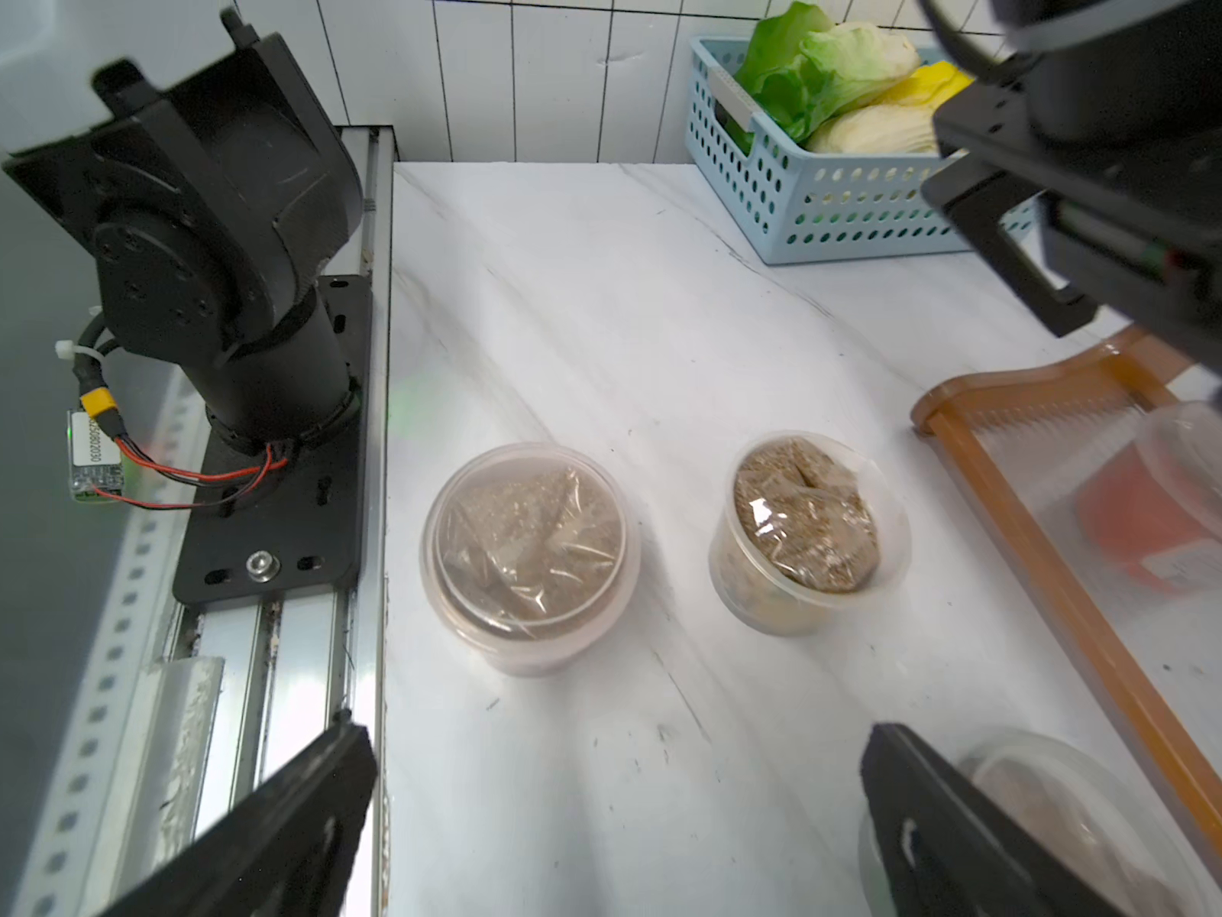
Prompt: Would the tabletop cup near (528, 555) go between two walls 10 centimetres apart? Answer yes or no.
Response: yes

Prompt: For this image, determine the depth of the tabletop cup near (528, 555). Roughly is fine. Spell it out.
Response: nineteen centimetres

